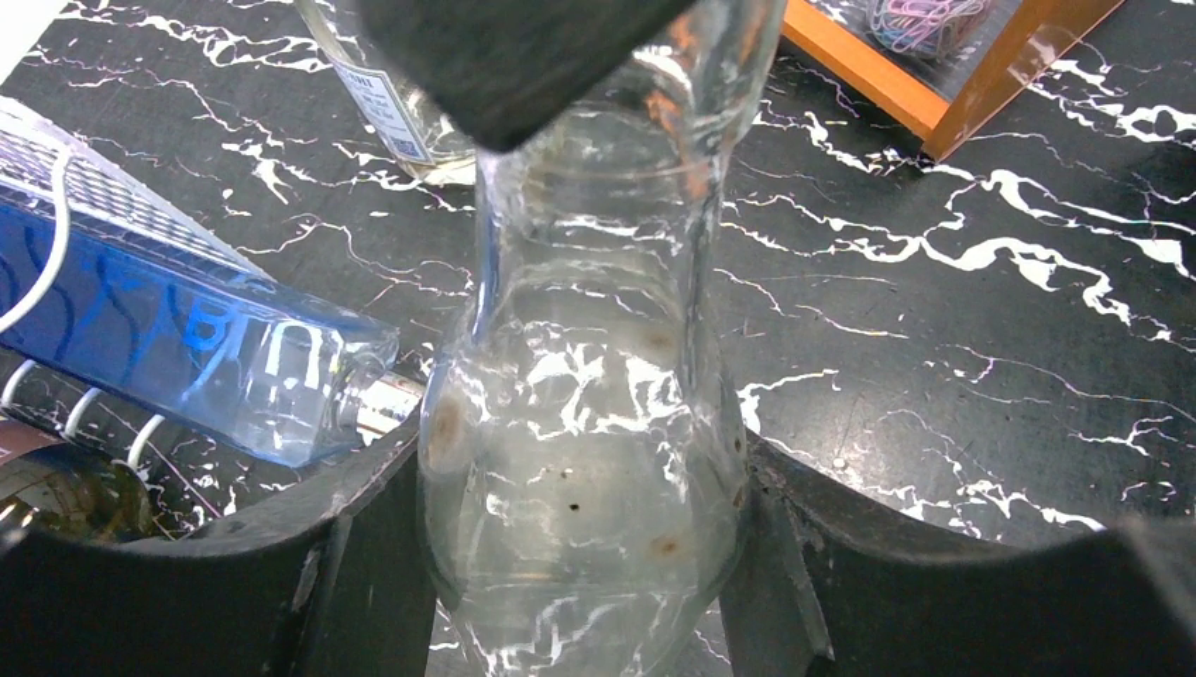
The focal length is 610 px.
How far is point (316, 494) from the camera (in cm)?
9.0
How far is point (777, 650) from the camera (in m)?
0.09
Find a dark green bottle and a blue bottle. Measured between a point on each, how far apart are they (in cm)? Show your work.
Dark green bottle: pixel (72, 492), depth ≈ 24.2 cm
Blue bottle: pixel (239, 356), depth ≈ 24.7 cm
Offset across the image ≈ 8.5 cm
Depth offset = 24.7 - 24.2 = 0.5 cm
Straight-line distance = √(offset across the image² + depth offset²) = √(8.5² + 0.5²) = 8.5 cm
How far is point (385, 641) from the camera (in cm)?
9.8
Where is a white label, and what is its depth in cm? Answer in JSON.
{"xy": [367, 83], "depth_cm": 26.2}
